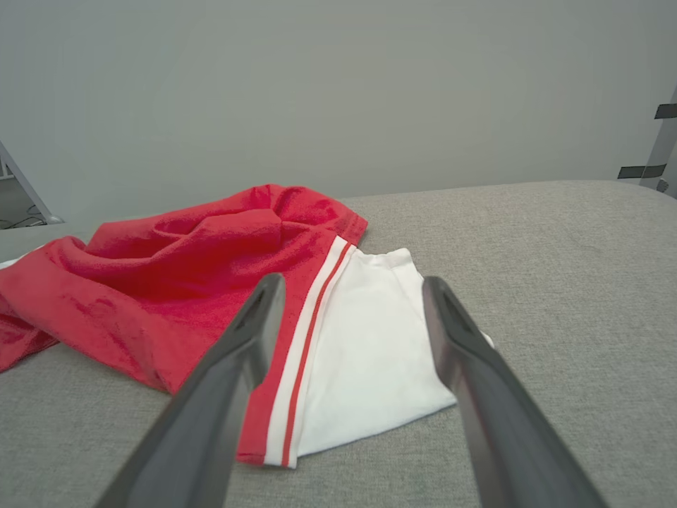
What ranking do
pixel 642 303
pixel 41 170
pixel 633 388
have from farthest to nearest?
pixel 41 170, pixel 642 303, pixel 633 388

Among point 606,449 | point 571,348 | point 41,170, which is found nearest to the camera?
point 606,449

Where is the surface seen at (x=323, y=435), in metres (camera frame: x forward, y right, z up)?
(0.180, -0.008, -0.095)

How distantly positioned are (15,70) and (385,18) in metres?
0.64

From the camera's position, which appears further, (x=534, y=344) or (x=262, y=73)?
(x=262, y=73)

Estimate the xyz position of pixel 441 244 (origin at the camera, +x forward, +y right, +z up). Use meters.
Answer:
(0.305, 0.092, 0.008)

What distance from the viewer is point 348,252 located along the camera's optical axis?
0.27m

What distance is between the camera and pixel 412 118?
1.719 ft

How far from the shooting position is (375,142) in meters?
0.56

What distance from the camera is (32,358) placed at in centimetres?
25.2

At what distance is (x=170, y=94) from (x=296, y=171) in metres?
0.24

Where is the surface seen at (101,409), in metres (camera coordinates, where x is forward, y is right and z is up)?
(0.211, -0.147, -0.097)

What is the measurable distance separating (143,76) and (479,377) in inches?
26.18

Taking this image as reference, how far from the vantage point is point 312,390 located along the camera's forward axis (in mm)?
198

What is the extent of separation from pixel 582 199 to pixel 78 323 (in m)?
0.45

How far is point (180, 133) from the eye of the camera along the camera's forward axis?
23.71 inches

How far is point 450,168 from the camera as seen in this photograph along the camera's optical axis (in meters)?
0.56

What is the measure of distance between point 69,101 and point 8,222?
125.1 centimetres

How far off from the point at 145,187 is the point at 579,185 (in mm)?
728

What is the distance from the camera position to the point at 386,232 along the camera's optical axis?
33.2 cm

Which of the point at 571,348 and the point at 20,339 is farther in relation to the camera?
the point at 20,339

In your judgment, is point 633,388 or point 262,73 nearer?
point 633,388

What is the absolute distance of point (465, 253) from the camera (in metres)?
0.29
